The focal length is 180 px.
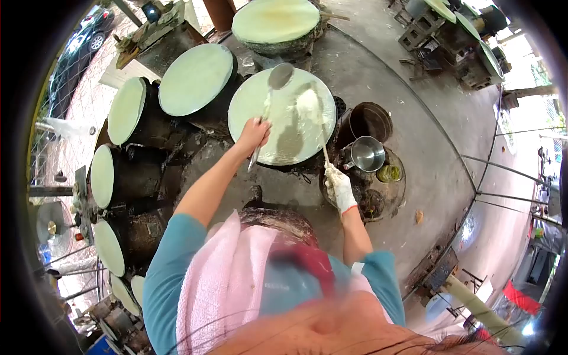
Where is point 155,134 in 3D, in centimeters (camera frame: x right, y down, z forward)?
(-78.4, -30.0, 74.8)

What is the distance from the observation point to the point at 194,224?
1.061 feet

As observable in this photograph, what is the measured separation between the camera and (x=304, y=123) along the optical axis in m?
0.60

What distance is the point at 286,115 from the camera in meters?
0.59

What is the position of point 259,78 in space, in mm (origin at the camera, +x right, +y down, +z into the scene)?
(-144, -417, 588)

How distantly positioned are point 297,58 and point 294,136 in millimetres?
502

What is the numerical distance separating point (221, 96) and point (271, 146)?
304mm

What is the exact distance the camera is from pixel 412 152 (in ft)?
4.39

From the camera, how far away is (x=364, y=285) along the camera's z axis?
0.825ft

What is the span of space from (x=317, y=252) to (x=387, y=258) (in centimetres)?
18.0

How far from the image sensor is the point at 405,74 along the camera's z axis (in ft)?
4.39

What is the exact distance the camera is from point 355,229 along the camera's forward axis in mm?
486

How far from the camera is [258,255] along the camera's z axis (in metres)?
0.26

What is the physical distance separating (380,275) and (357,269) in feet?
0.32

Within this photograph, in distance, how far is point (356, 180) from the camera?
2.418ft

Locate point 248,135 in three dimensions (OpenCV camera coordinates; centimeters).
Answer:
(-11.6, -12.6, 40.3)

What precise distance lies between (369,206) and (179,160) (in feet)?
4.28
